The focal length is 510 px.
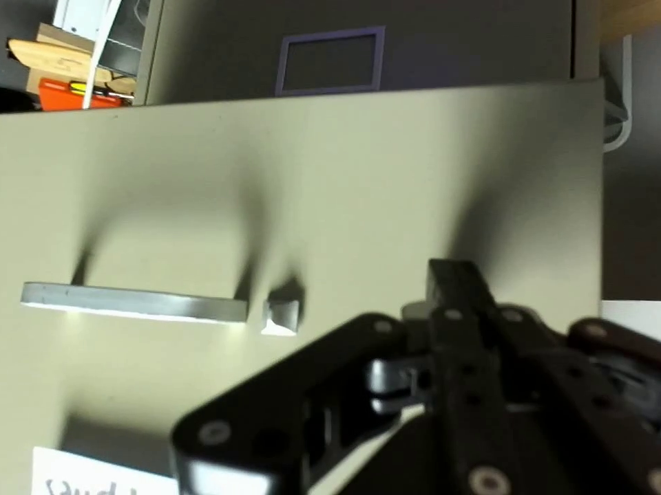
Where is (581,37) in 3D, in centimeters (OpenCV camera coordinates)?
(17.8, -14.9, 35.2)

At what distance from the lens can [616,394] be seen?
0.089 m

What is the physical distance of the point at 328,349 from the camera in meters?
0.110

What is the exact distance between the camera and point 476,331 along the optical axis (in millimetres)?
118

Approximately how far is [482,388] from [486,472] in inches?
0.91

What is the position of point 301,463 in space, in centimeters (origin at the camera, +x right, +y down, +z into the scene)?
(-0.5, 3.8, 8.8)

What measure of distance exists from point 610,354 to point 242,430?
8.2cm

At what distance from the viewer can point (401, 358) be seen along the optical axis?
0.120 meters

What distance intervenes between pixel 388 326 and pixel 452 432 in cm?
4.3

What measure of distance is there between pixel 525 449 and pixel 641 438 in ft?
0.058

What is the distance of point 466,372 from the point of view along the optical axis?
9.5 centimetres

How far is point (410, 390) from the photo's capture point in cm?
12.5

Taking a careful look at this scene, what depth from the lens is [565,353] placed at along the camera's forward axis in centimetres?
10.2

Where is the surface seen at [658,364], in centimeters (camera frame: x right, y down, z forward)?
(7.0, 2.5, 10.4)

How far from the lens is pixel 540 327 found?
0.121 meters

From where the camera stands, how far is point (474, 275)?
152 mm
